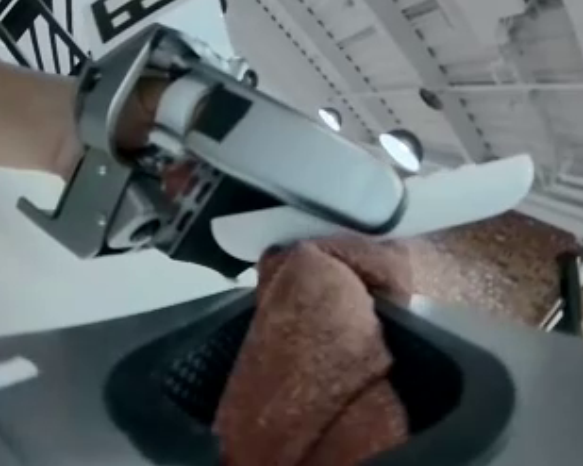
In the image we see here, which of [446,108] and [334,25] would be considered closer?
[446,108]

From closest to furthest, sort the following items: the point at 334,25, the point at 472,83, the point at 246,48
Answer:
the point at 472,83
the point at 334,25
the point at 246,48

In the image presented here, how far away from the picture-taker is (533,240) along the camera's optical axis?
7.619 feet

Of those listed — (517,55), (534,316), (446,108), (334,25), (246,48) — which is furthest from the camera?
(246,48)

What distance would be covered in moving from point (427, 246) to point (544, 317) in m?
1.59

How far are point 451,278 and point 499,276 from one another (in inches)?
19.92

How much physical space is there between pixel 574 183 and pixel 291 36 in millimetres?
5479

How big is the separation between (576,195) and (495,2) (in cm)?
184.7

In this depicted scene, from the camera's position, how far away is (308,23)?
3.68 metres

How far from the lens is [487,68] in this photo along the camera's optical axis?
200.4 cm

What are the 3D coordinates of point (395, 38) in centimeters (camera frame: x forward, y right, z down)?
(232.5, 106.7, -193.9)

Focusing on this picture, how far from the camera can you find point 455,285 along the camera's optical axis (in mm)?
2788

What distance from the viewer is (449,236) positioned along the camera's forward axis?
3.17 m

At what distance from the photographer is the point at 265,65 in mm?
5157

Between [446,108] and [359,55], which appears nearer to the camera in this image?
[446,108]

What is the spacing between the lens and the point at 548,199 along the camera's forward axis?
2.25m

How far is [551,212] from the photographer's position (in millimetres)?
2240

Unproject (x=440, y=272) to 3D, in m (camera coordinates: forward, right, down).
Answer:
(3.018, 1.637, 0.503)

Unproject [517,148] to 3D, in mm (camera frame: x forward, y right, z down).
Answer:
(2553, 2552, -815)

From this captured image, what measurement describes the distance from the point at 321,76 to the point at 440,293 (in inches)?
192.98

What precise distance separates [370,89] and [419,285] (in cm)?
332.8

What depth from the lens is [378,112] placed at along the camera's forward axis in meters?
4.63

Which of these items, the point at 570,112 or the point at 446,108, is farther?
the point at 446,108
